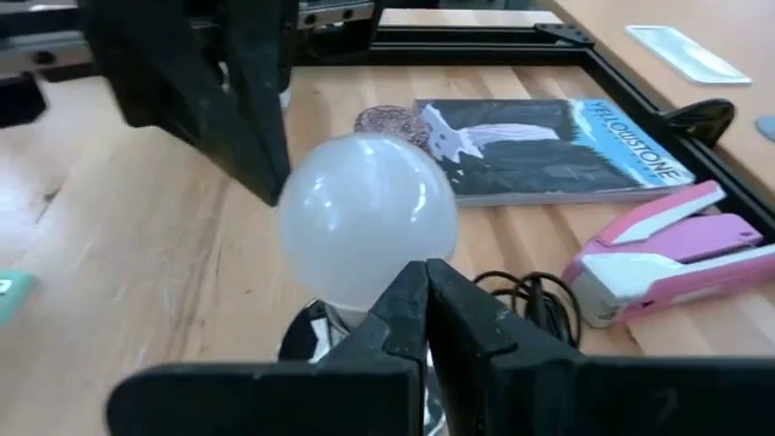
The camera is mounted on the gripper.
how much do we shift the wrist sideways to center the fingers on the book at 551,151 135 millimetres right.
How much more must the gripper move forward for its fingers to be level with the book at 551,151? 253 millimetres.
